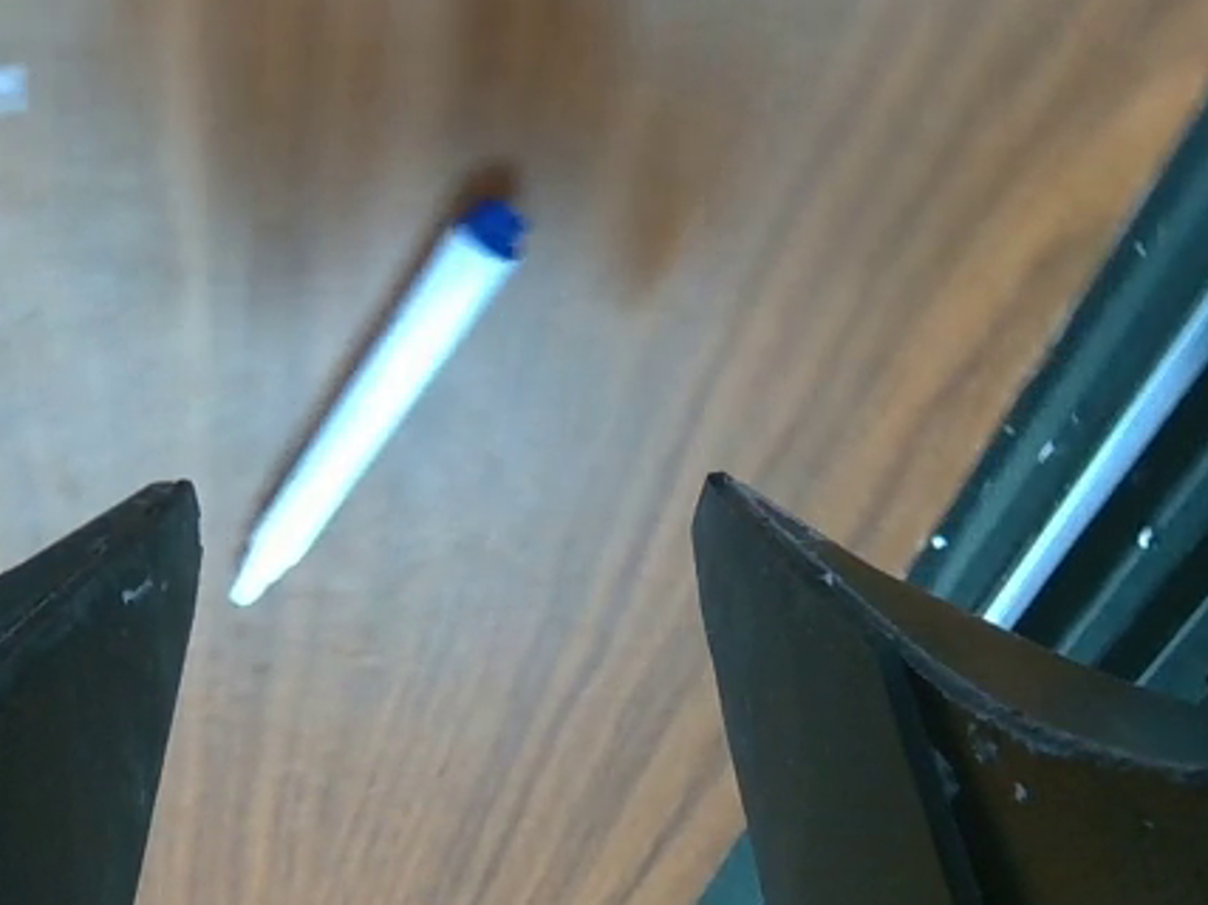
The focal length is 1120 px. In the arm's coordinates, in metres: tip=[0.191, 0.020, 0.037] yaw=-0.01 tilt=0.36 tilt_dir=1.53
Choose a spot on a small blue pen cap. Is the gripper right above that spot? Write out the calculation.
Small blue pen cap: at (493, 224)
Where the gripper would land: (444, 381)
Gap right in the image ≈ 0.007 m
Gap up in the image ≈ 0.028 m
Image right, in the arm's axes = (cos(yaw), sin(yaw)) = (cos(-0.01), sin(-0.01)) = (1.000, -0.010)
Image up, in the arm's axes = (-sin(yaw), cos(yaw)) = (0.010, 1.000)
Move = gap right · image right + gap up · image up = 0.007 · (1.000, -0.010) + 0.028 · (0.010, 1.000) = (0.007, 0.028) m
Goal = tip + move = (0.191, 0.020) + (0.007, 0.028) = (0.198, 0.048) m
Length of the move = √(0.007² + 0.028²) = 0.029 m
Lined up (within 0.02 m)? 0.029 ≥ 0.02, so no
